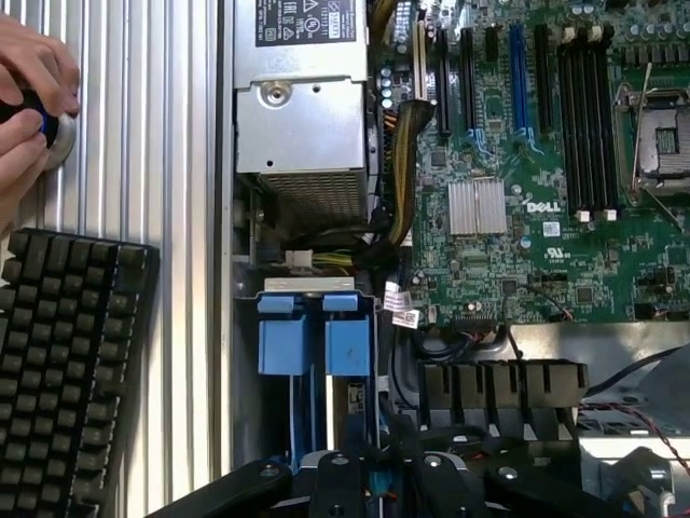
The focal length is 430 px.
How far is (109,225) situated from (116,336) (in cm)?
10.7

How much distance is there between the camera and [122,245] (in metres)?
0.35

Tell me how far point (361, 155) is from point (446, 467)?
0.14m

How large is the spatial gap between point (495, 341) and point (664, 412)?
115 millimetres

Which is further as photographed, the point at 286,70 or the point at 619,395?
the point at 619,395

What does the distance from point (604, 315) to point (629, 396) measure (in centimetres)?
6.2

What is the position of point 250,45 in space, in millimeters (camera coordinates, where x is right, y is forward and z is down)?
(-46, 208, -107)

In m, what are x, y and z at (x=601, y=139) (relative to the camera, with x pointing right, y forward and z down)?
(0.205, 0.336, -0.099)

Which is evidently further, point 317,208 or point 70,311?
point 70,311

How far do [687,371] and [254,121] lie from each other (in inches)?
11.30

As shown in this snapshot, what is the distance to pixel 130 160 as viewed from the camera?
38.7cm

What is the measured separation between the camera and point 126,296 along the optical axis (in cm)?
34.0

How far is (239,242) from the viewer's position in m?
0.21

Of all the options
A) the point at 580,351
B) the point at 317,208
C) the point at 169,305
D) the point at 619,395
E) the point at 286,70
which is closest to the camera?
the point at 286,70

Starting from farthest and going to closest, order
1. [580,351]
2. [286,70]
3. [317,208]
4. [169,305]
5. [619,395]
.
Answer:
[169,305] → [580,351] → [619,395] → [317,208] → [286,70]

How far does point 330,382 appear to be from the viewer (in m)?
0.21

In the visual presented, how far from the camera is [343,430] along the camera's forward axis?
0.20 m

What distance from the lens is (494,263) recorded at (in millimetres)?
335

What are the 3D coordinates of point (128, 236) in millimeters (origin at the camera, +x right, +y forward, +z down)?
(-194, 380, -24)

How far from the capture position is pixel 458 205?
13.08 inches

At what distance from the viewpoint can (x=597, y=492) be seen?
0.793ft

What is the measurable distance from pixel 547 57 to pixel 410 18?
0.12 meters
